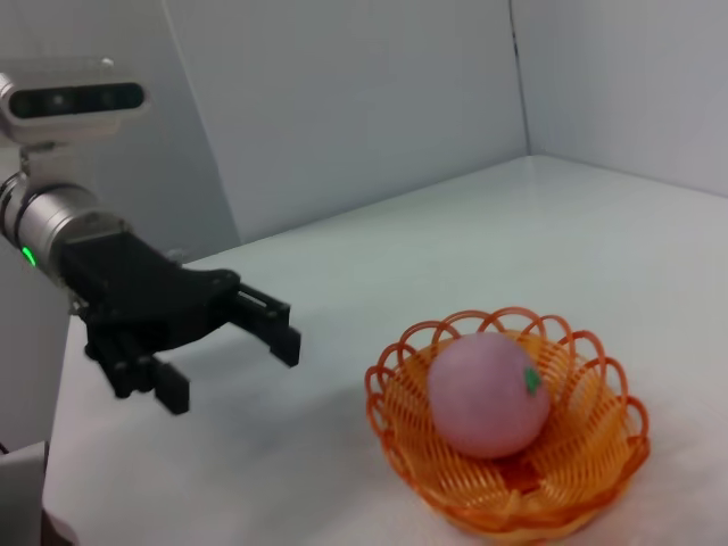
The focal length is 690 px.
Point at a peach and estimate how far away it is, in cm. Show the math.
Location: (488, 394)
Opposite edges: (469, 334), (506, 456)
Size in the image = √((506 − 469)² + (456 − 334)²) = 127 px
True size ≈ 6.2 cm
Depth = focal length × true size / size in the image = 690 × 6.2 / 127 = 33.7 cm
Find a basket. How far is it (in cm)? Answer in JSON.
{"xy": [592, 455], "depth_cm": 32.9}
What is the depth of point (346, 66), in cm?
82.1
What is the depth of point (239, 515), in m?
0.37
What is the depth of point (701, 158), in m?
0.65
